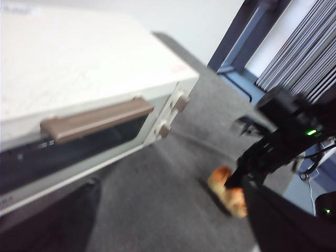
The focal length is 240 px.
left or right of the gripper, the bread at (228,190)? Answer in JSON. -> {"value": "right"}
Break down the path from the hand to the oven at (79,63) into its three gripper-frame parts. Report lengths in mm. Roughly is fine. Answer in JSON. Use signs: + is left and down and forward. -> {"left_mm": 113, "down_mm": -41, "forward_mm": 194}
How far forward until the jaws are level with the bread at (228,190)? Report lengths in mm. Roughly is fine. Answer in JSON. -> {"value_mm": 292}
